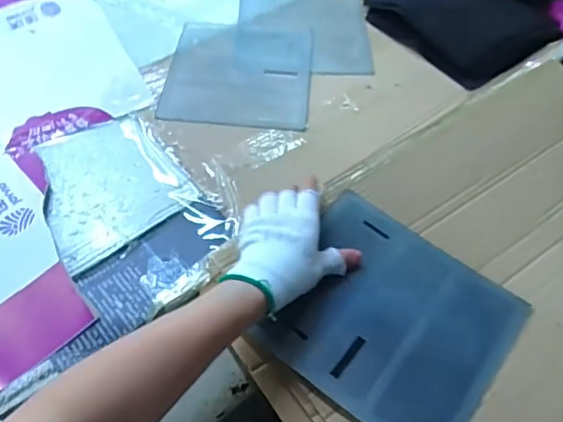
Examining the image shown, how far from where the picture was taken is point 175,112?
0.687m

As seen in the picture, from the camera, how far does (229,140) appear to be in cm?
66.2

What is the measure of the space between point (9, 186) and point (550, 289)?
23.25 inches

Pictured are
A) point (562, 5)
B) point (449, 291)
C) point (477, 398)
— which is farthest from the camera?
point (562, 5)

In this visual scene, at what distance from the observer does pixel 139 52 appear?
2.537ft

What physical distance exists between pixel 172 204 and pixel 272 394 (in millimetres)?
246

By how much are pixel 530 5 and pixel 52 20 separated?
0.726 m

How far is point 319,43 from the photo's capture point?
783 mm

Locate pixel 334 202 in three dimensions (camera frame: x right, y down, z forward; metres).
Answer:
(0.057, -0.010, 0.577)

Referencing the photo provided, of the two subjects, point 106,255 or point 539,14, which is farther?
point 539,14

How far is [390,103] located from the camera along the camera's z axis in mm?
722

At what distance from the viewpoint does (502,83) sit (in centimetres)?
71.2

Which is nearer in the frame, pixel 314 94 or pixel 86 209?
pixel 86 209

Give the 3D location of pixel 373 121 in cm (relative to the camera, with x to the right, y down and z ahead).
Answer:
(12.0, -11.6, 70.2)

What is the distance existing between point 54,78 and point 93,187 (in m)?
0.217

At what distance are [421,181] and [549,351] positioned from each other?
0.704 feet

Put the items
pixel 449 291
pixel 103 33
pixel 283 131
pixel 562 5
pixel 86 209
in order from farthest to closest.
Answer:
pixel 562 5 > pixel 103 33 > pixel 283 131 > pixel 86 209 > pixel 449 291

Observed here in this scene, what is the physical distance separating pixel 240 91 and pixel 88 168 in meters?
0.219

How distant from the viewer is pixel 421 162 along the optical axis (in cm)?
61.6

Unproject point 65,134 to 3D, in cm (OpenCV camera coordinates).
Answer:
(-27.3, -9.7, 66.6)

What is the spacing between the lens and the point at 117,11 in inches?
32.74

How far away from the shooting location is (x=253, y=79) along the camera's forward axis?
0.727 meters

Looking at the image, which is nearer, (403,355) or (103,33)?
(403,355)
